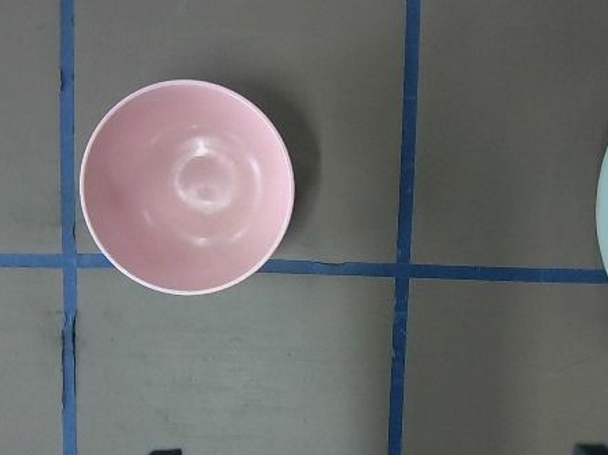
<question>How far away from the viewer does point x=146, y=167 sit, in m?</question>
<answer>0.436 metres</answer>
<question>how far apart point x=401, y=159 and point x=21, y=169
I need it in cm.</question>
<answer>27.0 centimetres</answer>
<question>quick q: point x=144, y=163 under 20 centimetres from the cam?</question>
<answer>No</answer>
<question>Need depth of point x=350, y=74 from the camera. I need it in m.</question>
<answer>0.438 metres</answer>
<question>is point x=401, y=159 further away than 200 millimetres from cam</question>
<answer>Yes</answer>
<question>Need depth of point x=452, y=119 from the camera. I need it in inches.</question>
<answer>17.2 inches</answer>
